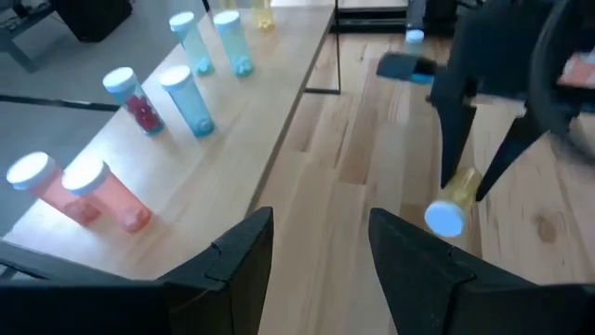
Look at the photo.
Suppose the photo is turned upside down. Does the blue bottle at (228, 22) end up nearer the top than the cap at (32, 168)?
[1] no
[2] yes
1
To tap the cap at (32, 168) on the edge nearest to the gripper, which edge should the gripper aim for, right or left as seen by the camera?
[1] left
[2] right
2
